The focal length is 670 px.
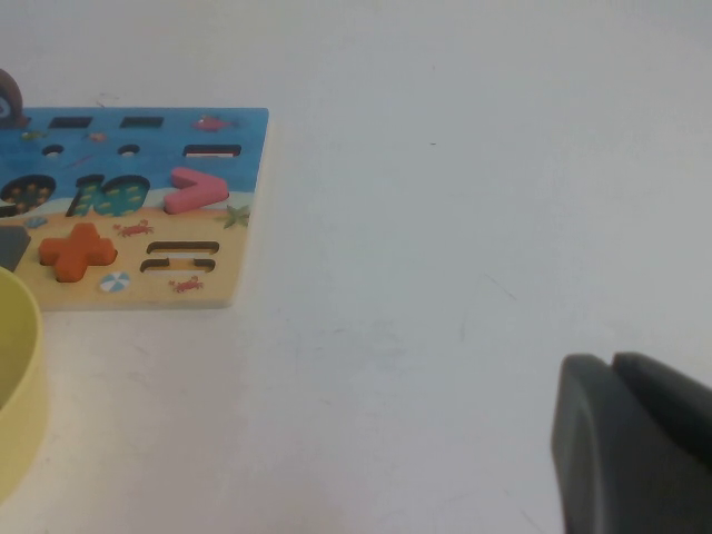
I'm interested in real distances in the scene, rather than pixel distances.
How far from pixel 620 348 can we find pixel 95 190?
0.277m

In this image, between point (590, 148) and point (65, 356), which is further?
point (590, 148)

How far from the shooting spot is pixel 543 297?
306 millimetres

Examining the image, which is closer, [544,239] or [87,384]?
[87,384]

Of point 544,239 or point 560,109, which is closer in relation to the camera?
point 544,239

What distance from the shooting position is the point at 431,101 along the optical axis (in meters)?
0.443

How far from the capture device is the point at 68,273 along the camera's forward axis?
31.2cm

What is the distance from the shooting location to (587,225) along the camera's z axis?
1.130 feet

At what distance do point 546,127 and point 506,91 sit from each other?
0.050 m

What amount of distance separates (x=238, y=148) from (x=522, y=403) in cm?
22.8

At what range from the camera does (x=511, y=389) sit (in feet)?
0.878

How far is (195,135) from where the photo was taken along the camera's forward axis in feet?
1.350

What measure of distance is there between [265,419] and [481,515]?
3.39 inches

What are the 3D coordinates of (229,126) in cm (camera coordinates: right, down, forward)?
(-7.3, -9.2, 41.9)

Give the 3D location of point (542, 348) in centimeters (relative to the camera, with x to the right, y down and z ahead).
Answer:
(8.2, 3.1, 28.3)

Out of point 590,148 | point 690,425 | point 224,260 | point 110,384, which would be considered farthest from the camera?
point 590,148

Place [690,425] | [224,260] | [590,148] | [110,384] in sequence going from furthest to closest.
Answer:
[590,148]
[224,260]
[110,384]
[690,425]

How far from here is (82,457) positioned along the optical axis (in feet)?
0.814

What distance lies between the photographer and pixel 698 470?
0.083 meters

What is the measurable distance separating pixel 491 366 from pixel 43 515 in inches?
6.88

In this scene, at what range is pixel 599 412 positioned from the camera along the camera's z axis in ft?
0.313

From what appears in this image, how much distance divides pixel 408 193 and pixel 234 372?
0.148 metres

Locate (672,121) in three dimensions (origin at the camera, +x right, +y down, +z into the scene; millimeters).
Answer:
(201, -94, 419)
